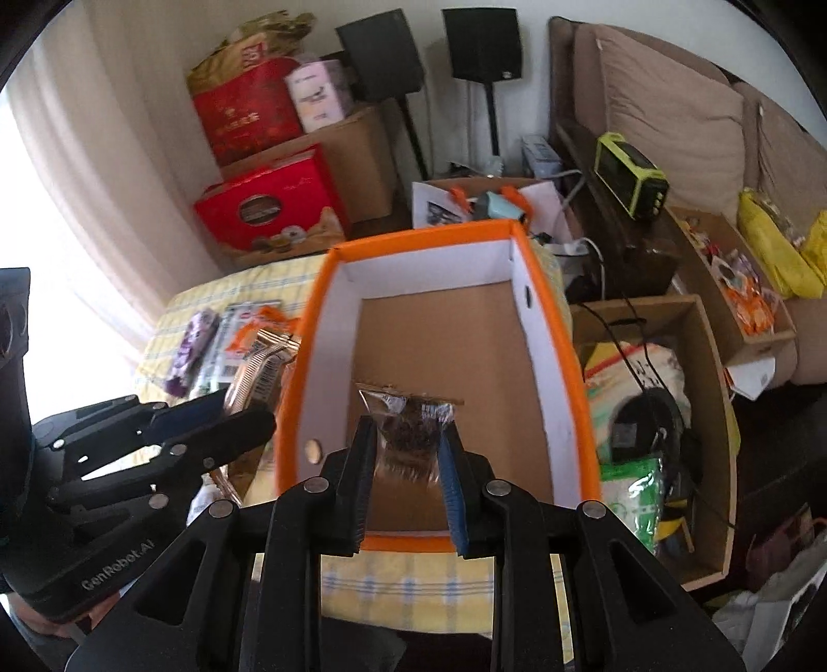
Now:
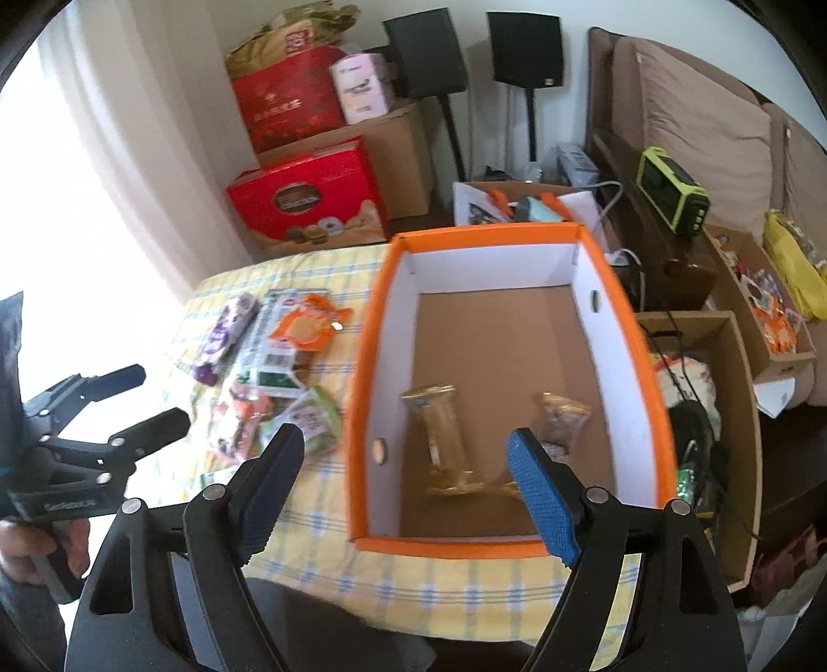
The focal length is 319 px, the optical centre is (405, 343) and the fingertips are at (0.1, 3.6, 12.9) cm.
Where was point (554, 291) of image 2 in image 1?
[495, 287]
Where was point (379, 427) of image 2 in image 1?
[313, 429]
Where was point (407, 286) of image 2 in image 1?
[346, 294]
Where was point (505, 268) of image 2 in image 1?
[444, 269]
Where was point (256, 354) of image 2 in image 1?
[215, 366]
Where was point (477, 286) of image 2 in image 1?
[419, 288]
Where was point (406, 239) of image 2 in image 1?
[340, 250]
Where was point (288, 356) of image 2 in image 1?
[242, 367]
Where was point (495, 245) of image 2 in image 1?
[431, 247]
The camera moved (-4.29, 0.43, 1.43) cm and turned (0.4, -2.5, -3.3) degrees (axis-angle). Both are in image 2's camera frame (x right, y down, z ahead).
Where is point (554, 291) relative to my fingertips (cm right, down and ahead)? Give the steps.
Match in image 1: (495, 287)
Lens distortion: too large to triangulate
Depth by eye ≈ 29.2 cm
Right of the camera ≈ 15.0 cm
Down from the camera ≈ -5.2 cm
From the fingertips = (right, down, depth) − fingertips = (15.0, -5.2, 29.2) − (0.1, 3.6, 12.9) = (14.9, -8.8, 16.3) cm
If I closed now, would that point be between the fingertips? no
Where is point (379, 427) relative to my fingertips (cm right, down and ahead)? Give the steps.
Match in image 1: (313, 429)
Lens distortion: too large to triangulate
Depth by eye ≈ 20.4 cm
Right of the camera ≈ -1.8 cm
Down from the camera ≈ 5.6 cm
From the fingertips = (right, down, depth) − fingertips = (-1.8, 5.6, 20.4) − (0.1, 3.6, 12.9) = (-1.9, 2.0, 7.5) cm
If I closed now, would that point be between the fingertips? no
